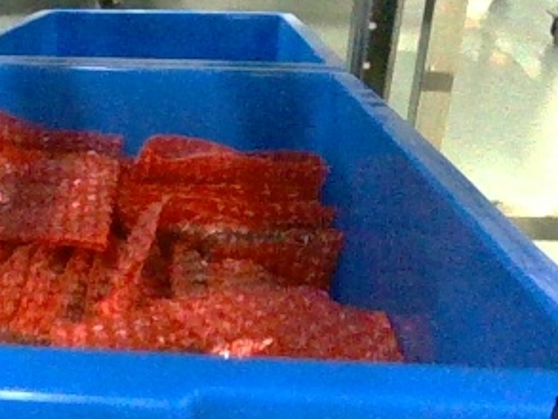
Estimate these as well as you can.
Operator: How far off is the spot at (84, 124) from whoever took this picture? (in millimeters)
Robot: About 614 millimeters.
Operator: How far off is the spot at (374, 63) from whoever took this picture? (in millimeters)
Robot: About 920 millimeters.
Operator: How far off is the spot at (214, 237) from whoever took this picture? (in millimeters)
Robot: About 504 millimeters.
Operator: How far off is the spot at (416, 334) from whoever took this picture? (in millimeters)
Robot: About 357 millimeters.
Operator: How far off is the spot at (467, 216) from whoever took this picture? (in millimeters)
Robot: About 311 millimeters.
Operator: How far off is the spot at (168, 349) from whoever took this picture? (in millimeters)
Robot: About 323 millimeters.
